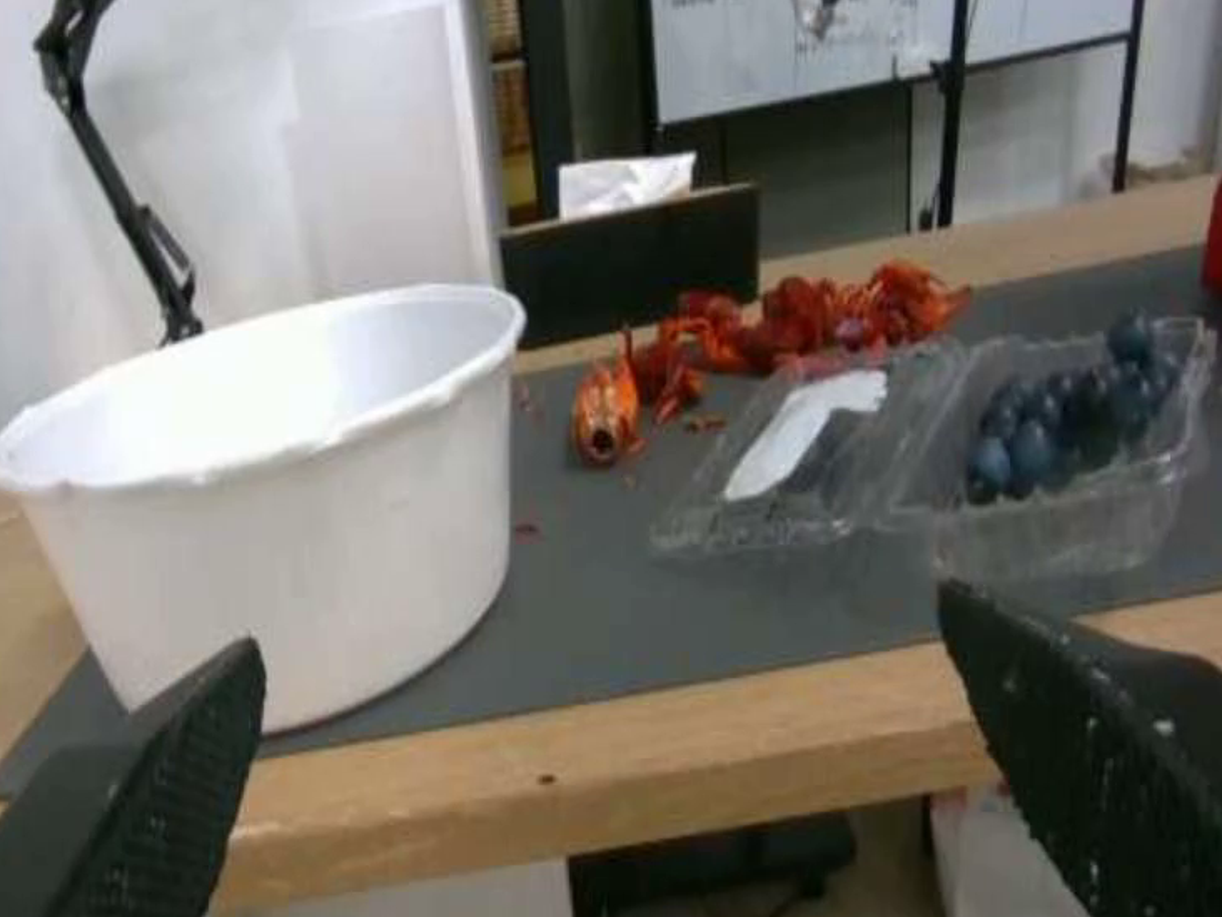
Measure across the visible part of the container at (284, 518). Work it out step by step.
Real size ≈ 17.5 cm
Endpoints: (66, 593), (508, 442)
Size in the image = √((508 - 66)² + (593 - 442)²) = 467 px
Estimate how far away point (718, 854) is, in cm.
126.4
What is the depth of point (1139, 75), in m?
2.579
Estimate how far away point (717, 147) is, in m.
2.695
